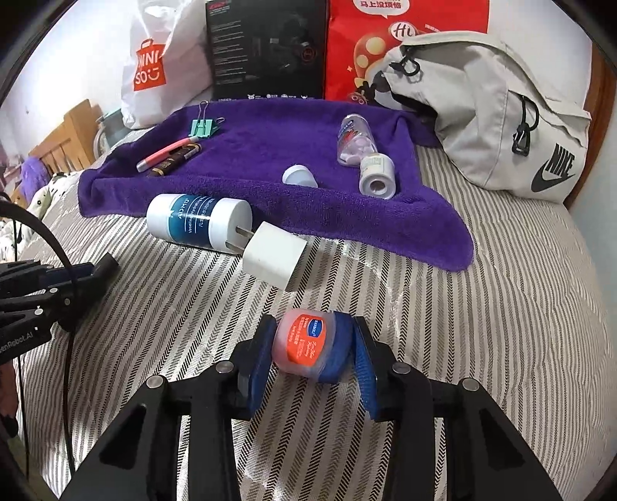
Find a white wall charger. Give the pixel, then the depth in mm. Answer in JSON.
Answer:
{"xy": [274, 256], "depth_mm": 122}

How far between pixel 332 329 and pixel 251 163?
0.183 m

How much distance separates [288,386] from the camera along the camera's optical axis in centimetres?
10.6

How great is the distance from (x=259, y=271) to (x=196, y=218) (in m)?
0.054

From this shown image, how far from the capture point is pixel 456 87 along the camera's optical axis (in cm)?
16.6

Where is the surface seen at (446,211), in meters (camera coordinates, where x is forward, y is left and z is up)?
(0.130, -0.084, 0.032)

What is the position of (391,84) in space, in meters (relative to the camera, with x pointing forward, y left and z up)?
(0.225, -0.098, 0.224)

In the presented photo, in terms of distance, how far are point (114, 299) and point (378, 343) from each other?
180 mm

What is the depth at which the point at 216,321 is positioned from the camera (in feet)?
0.411

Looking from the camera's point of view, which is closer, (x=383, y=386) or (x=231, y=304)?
(x=383, y=386)

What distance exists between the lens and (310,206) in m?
0.143

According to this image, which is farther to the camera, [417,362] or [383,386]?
[417,362]

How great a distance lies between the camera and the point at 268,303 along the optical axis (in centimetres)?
13.4

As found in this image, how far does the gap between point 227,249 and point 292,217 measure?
47 millimetres

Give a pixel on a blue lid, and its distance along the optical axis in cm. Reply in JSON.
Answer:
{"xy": [338, 350], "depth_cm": 9.8}

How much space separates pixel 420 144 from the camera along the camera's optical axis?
261mm

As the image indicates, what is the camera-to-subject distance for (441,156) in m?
0.249

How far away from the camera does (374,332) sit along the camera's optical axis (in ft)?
0.406

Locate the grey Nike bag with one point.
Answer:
(501, 116)

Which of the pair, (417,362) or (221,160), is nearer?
(417,362)
